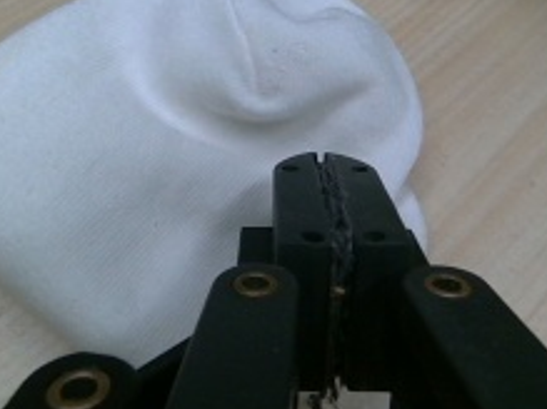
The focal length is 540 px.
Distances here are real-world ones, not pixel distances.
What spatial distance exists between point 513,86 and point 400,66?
1.79 inches

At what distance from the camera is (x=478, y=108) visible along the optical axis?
0.138 meters

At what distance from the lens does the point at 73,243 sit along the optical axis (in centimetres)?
8.9

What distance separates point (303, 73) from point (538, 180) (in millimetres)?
69

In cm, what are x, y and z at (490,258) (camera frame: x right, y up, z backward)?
(4.8, -1.2, -12.0)

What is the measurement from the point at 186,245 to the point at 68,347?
0.085ft

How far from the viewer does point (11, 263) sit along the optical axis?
0.339ft

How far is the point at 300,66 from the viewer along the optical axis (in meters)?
0.099

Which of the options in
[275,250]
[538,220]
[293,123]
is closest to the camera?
[275,250]

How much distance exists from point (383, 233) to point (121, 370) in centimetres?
3.9

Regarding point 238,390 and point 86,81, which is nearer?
point 238,390

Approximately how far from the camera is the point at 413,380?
0.072 metres

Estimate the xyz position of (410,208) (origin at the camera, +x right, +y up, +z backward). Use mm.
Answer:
(27, -1, -108)

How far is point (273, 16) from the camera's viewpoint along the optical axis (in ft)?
0.329

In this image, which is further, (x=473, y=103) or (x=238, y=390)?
(x=473, y=103)

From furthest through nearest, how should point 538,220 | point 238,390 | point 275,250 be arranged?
point 538,220 > point 275,250 > point 238,390

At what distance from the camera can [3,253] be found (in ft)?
0.338

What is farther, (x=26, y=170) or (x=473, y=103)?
(x=473, y=103)

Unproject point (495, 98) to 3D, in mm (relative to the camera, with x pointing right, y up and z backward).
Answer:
(58, 28, -139)

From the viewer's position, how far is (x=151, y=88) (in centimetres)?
9.6

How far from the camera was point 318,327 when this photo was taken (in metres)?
0.078

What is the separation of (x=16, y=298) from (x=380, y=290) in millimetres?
72

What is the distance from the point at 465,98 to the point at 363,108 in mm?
49
